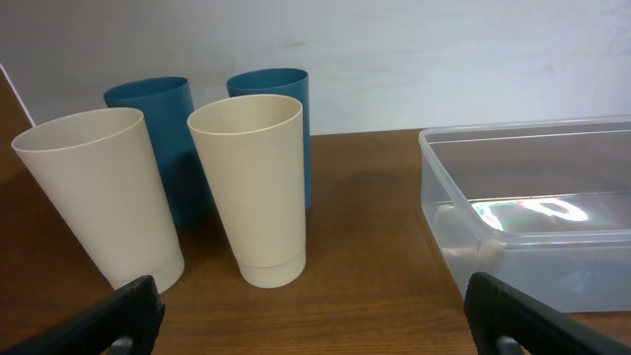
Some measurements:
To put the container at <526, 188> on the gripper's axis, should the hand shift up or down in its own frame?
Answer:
Move the gripper down.
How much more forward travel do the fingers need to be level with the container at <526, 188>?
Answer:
0.275m in the pointing direction.
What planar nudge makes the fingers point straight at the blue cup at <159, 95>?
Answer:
You'd go 0.161m to the left and 0.005m up.
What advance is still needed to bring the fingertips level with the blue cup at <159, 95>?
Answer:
The blue cup at <159, 95> is 0.257m ahead.
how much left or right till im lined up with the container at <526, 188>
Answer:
For the container at <526, 188>: 0.258m to the right.
